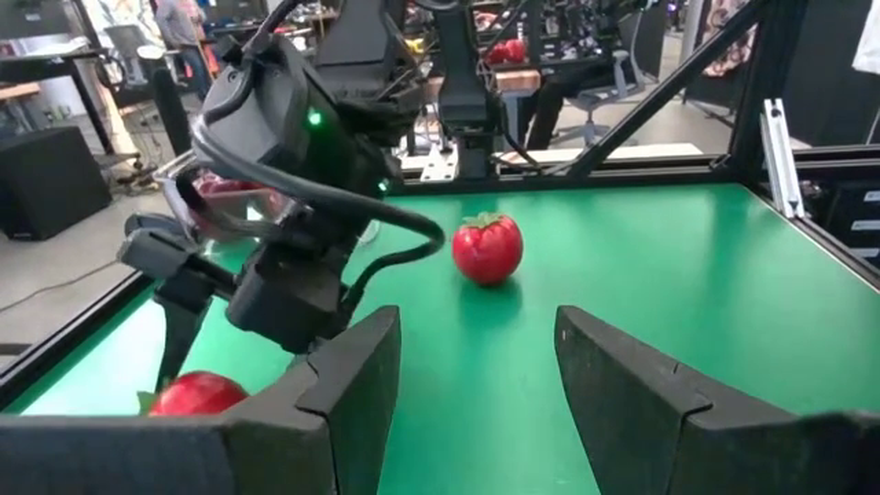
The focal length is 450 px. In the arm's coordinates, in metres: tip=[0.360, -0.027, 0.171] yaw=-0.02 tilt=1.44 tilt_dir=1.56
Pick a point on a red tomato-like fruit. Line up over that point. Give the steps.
Red tomato-like fruit: pixel (487, 239)
Where the gripper would land: below the image
Error right in the image ~ 0.019 m
Error up in the image ~ 0.281 m
Image right, in the arm's axes = (cos(yaw), sin(yaw)) = (cos(-0.02), sin(-0.02)) = (1.000, -0.020)
Image up, in the arm's axes = (-sin(yaw), cos(yaw)) = (0.020, 1.000)
Move = error right * image right + error up * image up = 0.019 * (1.000, -0.020) + 0.281 * (0.020, 1.000) = (0.025, 0.281) m
Goal = tip + move = (0.360, -0.027) + (0.025, 0.281) = (0.385, 0.254) m
Length of the move = sqrt(0.025**2 + 0.281**2) = 0.282 m
Already lined up (within 0.02 m)? 0.282 >= 0.02, so no
